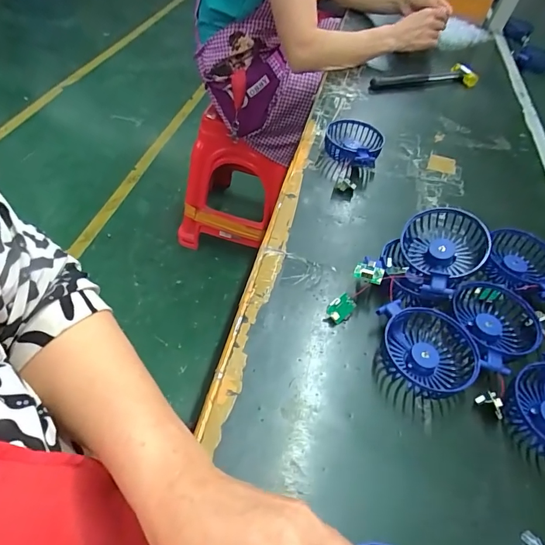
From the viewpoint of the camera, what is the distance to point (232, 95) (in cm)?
93.4

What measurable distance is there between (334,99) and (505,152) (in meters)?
0.302

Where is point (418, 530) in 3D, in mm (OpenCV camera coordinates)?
(112, 198, 312)

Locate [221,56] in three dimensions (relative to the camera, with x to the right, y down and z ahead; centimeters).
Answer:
(-11.3, -48.2, 90.6)

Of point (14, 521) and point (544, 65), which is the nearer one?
point (14, 521)

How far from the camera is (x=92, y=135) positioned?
173.9 centimetres

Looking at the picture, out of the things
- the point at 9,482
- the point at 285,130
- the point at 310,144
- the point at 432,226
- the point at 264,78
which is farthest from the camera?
the point at 285,130

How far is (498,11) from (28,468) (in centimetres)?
136.1

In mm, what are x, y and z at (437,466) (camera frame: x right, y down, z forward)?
(140, 164, 344)

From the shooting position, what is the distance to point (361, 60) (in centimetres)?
82.4

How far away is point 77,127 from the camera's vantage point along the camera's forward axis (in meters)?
1.764

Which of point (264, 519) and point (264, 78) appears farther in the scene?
point (264, 78)

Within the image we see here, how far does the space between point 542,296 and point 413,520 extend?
0.923ft

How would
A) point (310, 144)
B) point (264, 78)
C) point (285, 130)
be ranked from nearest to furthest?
point (310, 144)
point (264, 78)
point (285, 130)

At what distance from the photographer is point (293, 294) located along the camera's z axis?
0.445 metres

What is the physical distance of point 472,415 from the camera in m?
0.374

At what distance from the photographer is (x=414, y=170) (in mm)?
621

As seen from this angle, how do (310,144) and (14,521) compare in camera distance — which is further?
(310,144)

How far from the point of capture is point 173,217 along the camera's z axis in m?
1.415

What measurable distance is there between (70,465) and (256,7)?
86.4 centimetres

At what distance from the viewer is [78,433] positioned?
274 millimetres

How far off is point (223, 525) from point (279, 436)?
0.418 feet

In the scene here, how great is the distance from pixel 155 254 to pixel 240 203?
35.4cm
